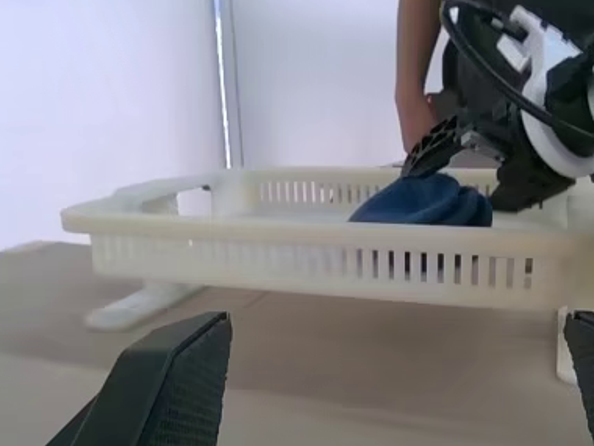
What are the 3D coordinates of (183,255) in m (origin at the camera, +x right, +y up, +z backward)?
(-0.068, -0.021, -0.379)

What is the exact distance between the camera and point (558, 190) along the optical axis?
1.210 feet

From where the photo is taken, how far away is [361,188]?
0.56 metres

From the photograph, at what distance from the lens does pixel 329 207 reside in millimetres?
576

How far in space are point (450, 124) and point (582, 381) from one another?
1.062 ft

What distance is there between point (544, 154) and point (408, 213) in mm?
91

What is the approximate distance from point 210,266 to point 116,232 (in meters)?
0.07

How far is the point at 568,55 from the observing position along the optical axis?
332 mm

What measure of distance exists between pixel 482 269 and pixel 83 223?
24.8 cm

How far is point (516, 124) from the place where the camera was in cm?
35.3

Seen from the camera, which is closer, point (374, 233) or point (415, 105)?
point (374, 233)

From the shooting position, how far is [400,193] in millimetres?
404

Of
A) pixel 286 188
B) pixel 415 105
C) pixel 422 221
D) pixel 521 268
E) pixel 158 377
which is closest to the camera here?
pixel 158 377

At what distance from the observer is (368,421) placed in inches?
12.50

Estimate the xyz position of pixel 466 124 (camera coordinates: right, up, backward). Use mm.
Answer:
(107, 62, -387)

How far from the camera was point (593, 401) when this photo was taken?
91 mm

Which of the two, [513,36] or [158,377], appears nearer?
[158,377]

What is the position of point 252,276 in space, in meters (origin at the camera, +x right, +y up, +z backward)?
(-0.026, -0.032, -0.365)

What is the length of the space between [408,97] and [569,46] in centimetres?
62.1

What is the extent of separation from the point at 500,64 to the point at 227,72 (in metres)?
1.05

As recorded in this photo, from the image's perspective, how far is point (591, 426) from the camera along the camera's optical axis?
0.301ft

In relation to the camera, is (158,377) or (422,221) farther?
(422,221)

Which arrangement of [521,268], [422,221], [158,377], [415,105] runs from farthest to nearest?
[415,105] → [422,221] → [521,268] → [158,377]
